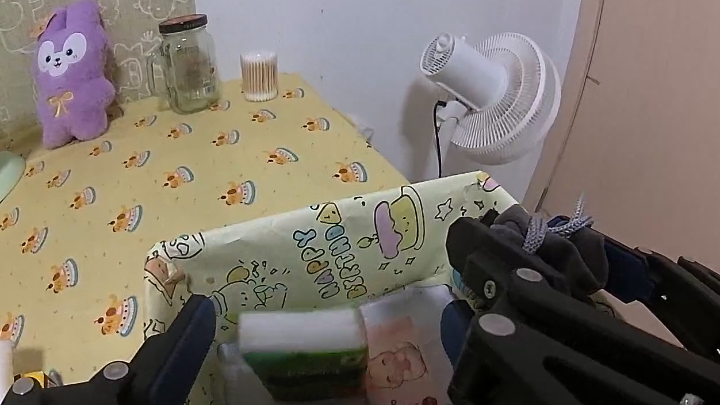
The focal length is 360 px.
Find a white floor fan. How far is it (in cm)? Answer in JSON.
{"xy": [489, 98], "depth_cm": 59.2}
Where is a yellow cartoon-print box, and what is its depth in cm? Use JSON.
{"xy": [322, 253], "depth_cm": 18.0}
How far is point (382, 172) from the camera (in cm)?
37.0
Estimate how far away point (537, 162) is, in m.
1.090
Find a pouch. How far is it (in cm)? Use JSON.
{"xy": [547, 247], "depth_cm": 10.3}
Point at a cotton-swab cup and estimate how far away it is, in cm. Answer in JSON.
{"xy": [259, 75], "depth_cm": 49.3}
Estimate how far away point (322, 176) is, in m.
0.361
